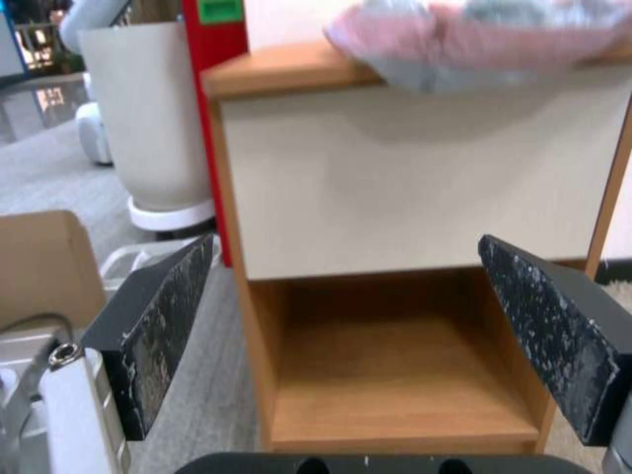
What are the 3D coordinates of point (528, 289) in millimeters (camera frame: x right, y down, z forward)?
(63, 11, 94)

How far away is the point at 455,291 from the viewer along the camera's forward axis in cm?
65.3

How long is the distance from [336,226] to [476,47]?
163 millimetres

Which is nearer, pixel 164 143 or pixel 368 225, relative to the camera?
pixel 368 225

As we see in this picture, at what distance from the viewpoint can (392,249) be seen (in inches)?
13.01

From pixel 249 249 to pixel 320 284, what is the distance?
15.04 inches

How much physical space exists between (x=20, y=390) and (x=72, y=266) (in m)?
0.20

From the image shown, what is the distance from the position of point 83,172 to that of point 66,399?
203.4cm

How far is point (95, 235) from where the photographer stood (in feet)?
3.76

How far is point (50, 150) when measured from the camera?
2.10 meters

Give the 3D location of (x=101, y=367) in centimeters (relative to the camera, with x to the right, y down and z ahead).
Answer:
(-4.7, 2.1, 7.0)

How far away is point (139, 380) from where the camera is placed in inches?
3.09

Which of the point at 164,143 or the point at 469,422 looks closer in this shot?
the point at 469,422

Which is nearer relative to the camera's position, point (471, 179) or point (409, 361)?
point (471, 179)

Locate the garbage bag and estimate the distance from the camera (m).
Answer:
(474, 35), 0.221 m

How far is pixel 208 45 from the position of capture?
71.7cm

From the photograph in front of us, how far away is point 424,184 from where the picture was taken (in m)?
0.30

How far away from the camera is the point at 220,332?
729 millimetres
